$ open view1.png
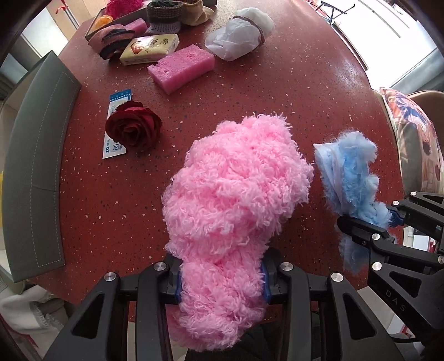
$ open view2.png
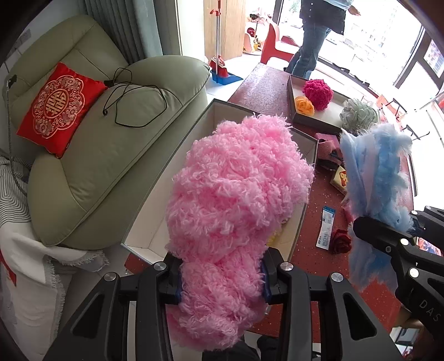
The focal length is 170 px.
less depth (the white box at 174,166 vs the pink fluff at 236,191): The pink fluff
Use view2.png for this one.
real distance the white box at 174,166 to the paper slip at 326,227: 30.4 centimetres
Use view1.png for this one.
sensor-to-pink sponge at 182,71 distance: 14.7 centimetres
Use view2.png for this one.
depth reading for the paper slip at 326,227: 29.3 centimetres
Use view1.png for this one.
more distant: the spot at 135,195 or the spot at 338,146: The spot at 135,195
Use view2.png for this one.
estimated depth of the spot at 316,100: 38.6 centimetres
